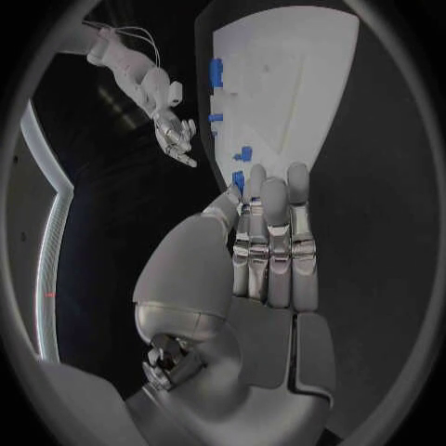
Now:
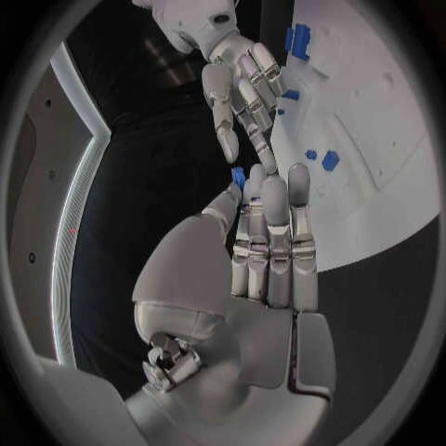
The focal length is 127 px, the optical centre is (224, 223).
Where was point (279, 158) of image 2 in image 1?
[223, 173]
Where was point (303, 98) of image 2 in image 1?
[225, 117]
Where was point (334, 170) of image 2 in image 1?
[253, 161]
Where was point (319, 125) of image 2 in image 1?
[238, 134]
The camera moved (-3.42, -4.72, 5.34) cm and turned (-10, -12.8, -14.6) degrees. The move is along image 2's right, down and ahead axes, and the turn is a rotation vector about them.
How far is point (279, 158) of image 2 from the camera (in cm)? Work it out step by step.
Match in image 1: (223, 173)
Lens distortion: too large to triangulate
Depth by eye ≈ 38.3 cm
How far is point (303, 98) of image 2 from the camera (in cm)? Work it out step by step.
Match in image 1: (225, 117)
Lens distortion: too large to triangulate
Depth by eye ≈ 17.4 cm
